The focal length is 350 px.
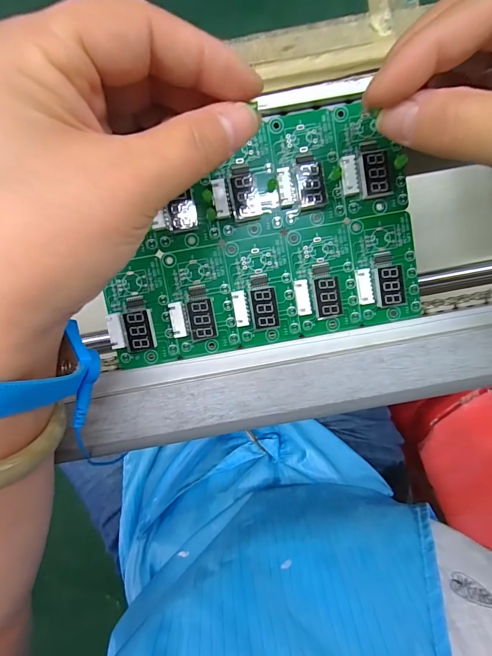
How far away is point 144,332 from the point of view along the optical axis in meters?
0.202

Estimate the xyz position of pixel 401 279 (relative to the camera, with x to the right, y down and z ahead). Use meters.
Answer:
(0.089, -0.028, 0.202)

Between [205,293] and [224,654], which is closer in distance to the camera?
[224,654]

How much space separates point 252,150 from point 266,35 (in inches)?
2.08

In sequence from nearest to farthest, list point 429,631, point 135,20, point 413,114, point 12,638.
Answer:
point 135,20 → point 413,114 → point 429,631 → point 12,638

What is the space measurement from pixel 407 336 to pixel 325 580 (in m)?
0.140

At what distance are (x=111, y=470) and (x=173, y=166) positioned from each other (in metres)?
0.386

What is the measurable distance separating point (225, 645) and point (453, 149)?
0.215m

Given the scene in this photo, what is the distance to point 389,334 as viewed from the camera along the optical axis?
0.206m

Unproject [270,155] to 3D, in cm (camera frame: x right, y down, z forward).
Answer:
(1.4, -9.8, 20.0)

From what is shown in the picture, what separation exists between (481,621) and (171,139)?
25.7cm

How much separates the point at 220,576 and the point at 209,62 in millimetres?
230

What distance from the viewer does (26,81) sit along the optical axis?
9.4cm

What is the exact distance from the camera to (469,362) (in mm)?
204

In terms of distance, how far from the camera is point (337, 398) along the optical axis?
0.668 ft

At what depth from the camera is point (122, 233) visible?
0.362ft

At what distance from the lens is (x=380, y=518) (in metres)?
0.230

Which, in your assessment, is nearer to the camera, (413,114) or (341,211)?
(413,114)

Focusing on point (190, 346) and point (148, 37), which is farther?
point (190, 346)

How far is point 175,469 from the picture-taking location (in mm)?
374

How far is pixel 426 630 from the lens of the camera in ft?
0.537

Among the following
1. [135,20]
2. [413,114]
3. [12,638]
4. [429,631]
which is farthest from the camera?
[12,638]

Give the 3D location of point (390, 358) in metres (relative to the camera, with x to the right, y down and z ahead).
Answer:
(0.083, 0.017, 0.202)
